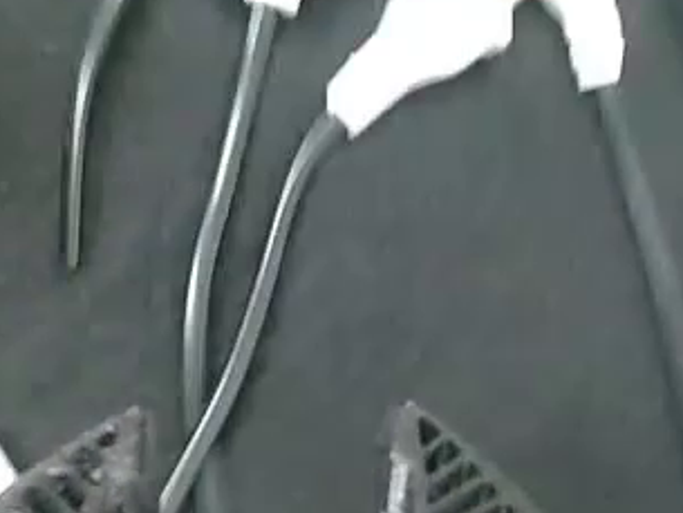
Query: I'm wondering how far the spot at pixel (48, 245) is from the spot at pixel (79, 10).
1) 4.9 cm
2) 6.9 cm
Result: 1)
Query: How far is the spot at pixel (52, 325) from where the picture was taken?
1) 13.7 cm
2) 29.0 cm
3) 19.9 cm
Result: 3)
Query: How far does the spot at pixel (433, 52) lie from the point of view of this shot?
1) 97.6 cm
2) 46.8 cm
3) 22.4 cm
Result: 3)
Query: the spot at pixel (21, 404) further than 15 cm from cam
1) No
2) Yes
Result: 2)
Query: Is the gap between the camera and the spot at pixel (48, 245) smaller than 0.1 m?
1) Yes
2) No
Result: 2)
